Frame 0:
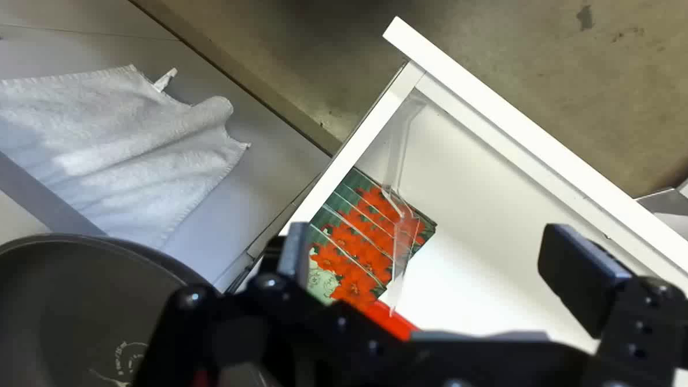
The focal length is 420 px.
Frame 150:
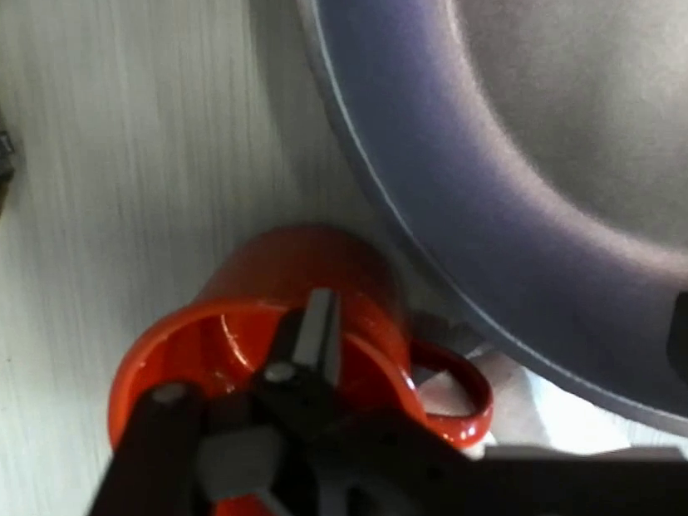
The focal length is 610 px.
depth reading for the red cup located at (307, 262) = 0.19 meters
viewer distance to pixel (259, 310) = 0.16 meters
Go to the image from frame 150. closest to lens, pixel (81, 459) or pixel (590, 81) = pixel (590, 81)
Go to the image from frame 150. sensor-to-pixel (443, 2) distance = 0.19 meters
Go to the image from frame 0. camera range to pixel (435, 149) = 0.48 meters
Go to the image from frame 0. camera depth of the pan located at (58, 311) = 0.41 meters
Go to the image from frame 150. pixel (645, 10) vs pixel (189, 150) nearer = pixel (645, 10)
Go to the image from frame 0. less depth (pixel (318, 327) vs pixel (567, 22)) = pixel (318, 327)
